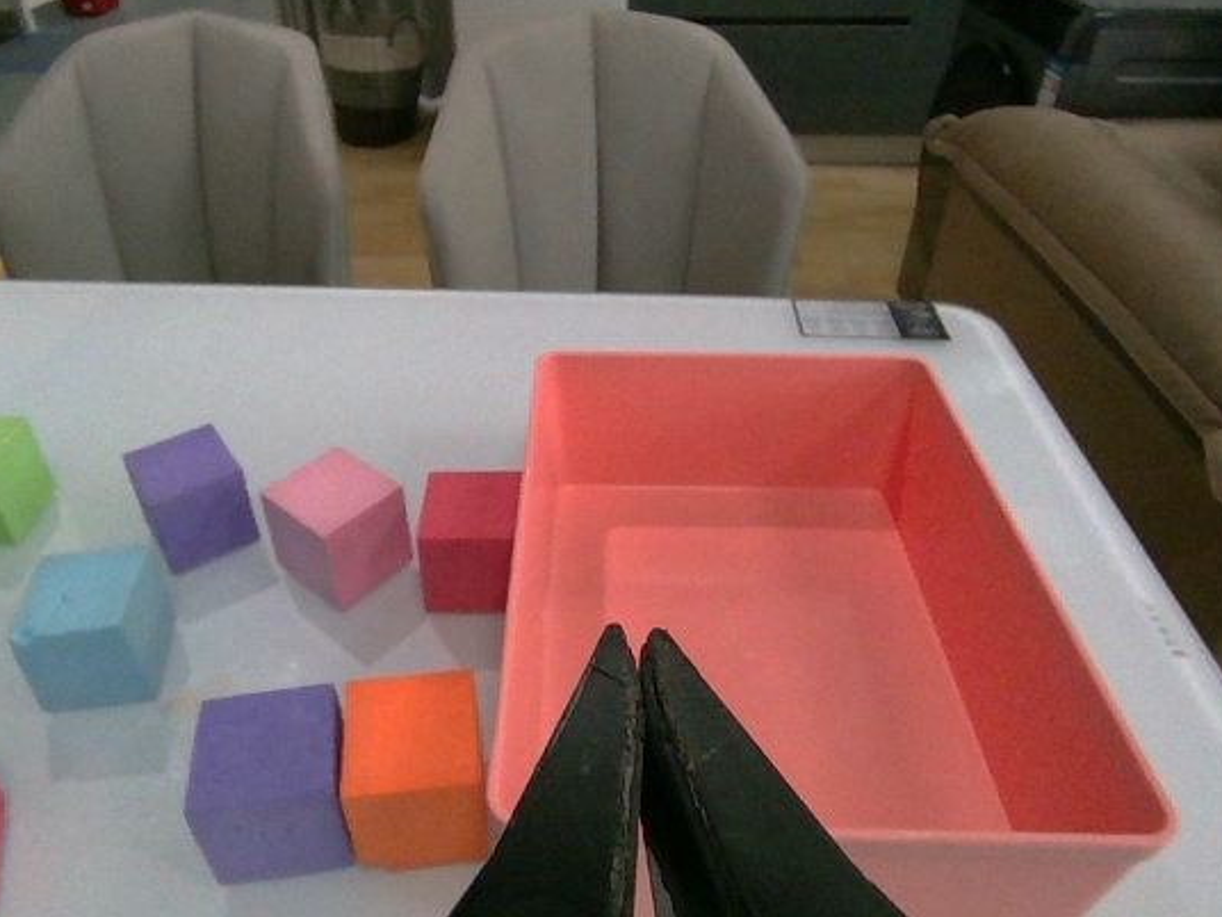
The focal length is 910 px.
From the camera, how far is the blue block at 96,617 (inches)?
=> Around 17.9 inches
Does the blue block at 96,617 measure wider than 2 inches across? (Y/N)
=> Y
